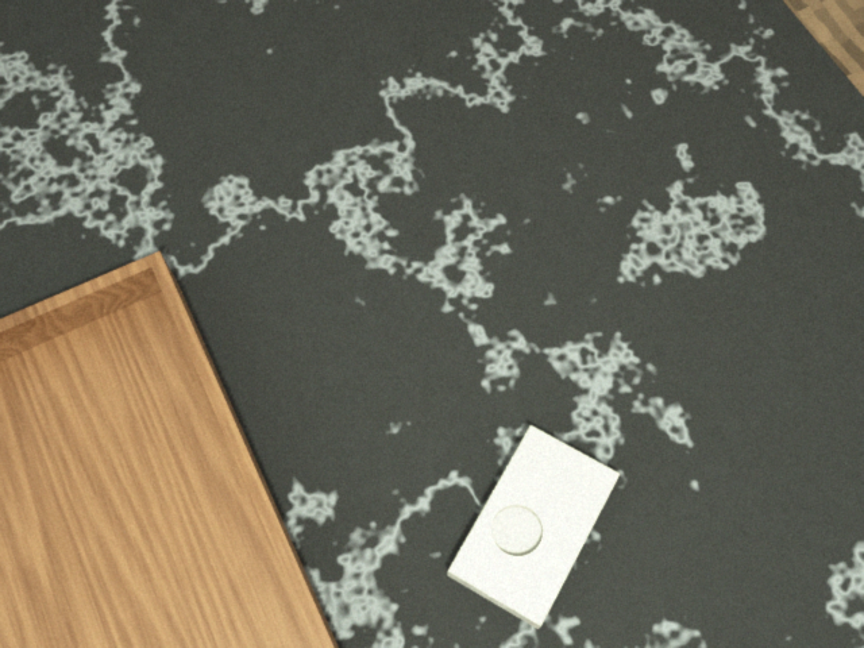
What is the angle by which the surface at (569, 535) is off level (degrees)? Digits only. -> 0
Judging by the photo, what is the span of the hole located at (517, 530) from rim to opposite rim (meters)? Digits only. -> 0.019
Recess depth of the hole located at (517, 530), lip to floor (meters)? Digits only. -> 0.005
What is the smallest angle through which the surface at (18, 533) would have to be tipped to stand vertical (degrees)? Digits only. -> 90
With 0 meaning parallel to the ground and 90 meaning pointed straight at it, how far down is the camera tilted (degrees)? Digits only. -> 67
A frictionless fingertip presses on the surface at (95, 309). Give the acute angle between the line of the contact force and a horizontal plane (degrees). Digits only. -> 0
